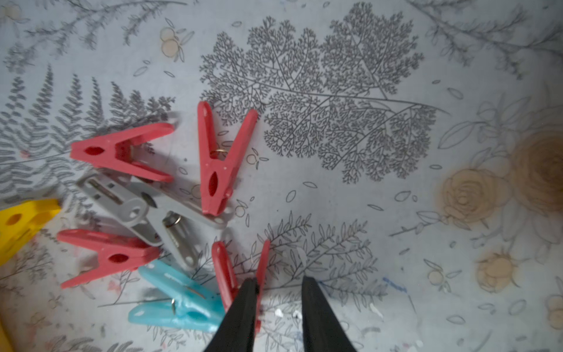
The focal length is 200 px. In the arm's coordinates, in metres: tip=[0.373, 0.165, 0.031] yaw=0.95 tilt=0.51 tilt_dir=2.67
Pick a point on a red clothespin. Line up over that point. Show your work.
Red clothespin: pixel (104, 150)
Spot straight below the gripper: (282, 273)
Offset right in the picture: about -0.101 m
Offset up in the picture: about 0.064 m
Picture right, in the arm's axes = (cos(yaw), sin(yaw)) = (cos(0.95), sin(0.95)) = (0.582, 0.813)
Picture up, in the arm's axes = (-sin(yaw), cos(yaw)) = (-0.813, 0.582)
Move = offset right * picture right + offset up * picture up = -0.101 * (0.582, 0.813) + 0.064 * (-0.813, 0.582) = (-0.111, -0.045) m
New position = tip + move = (0.373, 0.165) + (-0.111, -0.045) = (0.262, 0.120) m
Distance to move = sqrt((-0.111)^2 + (-0.045)^2) = 0.120 m
Lined up already (within 0.02 m)? 0.120 >= 0.02, so no
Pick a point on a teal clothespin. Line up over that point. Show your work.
Teal clothespin: pixel (194, 311)
Spot straight below the gripper: (282, 273)
Offset right in the picture: about -0.046 m
Offset up in the picture: about -0.015 m
Picture right, in the arm's axes = (cos(yaw), sin(yaw)) = (cos(0.95), sin(0.95)) = (0.582, 0.813)
Picture up, in the arm's axes = (-sin(yaw), cos(yaw)) = (-0.813, 0.582)
Move = offset right * picture right + offset up * picture up = -0.046 * (0.582, 0.813) + (-0.015) * (-0.813, 0.582) = (-0.015, -0.046) m
New position = tip + move = (0.373, 0.165) + (-0.015, -0.046) = (0.358, 0.119) m
Distance to move = sqrt((-0.015)^2 + (-0.046)^2) = 0.048 m
Lined up already (within 0.02 m)? 0.048 >= 0.02, so no
